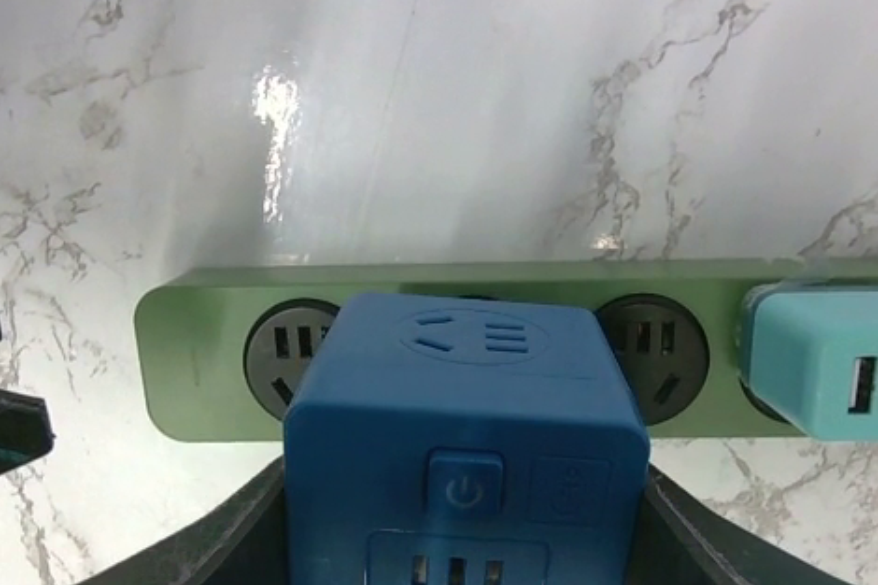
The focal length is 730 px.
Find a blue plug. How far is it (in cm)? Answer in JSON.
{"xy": [467, 438], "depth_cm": 11.5}
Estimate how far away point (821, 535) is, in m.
0.242
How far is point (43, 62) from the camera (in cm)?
20.7
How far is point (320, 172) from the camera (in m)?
0.213
